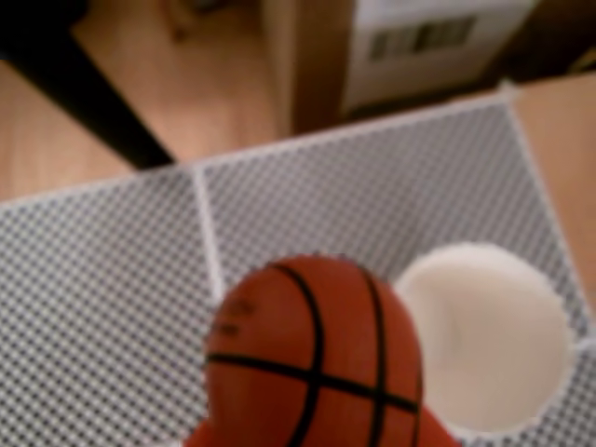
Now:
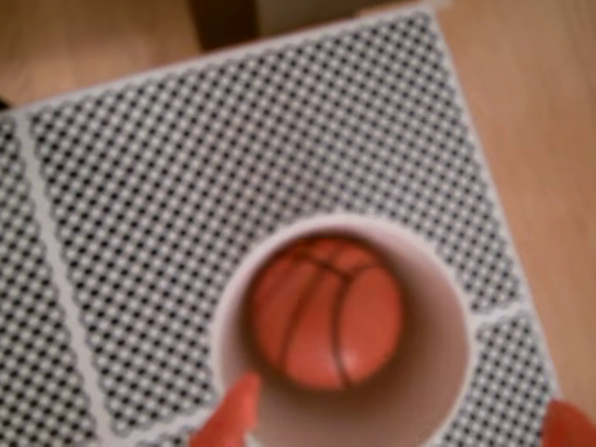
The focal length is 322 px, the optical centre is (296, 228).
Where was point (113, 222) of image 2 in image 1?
[259, 249]
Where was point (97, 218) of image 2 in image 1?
[247, 246]
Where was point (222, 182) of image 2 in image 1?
[342, 224]
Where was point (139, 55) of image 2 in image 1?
[220, 113]
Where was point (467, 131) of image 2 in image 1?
[539, 194]
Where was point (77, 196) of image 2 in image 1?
[235, 228]
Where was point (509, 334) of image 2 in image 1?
[580, 366]
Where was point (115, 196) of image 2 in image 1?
[261, 230]
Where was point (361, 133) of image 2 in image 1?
[453, 191]
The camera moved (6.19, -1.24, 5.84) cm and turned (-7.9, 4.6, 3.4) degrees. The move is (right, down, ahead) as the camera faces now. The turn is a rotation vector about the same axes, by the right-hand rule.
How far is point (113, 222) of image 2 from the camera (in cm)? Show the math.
In image 1: (259, 249)
Lens distortion: small
Corrected for the turn = (259, 249) rotated by (7.9, -4.6, -3.4) degrees = (232, 207)
Parallax in x = 232 - 113 = 119 px
Pixels from centre = 232 - 296 = -64 px
Depth = (focal length × move right - pixels from centre × move ahead) / parallax = (322 × 6.19 - (-64) × 5.84) / 119 = (1993.18 - (-373.76)) / 119 = 2366.94 / 119 = 19.9 cm
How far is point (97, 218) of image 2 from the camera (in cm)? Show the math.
In image 1: (247, 246)
Lens distortion: small
Corrected for the turn = (247, 246) rotated by (7.9, -4.6, -3.4) degrees = (220, 205)
Parallax in x = 220 - 97 = 123 px
Pixels from centre = 220 - 296 = -76 px
Depth = (focal length × move right - pixels from centre × move ahead) / parallax = (322 × 6.19 - (-76) × 5.84) / 123 = (1993.18 - (-443.84)) / 123 = 2437.02 / 123 = 19.8 cm
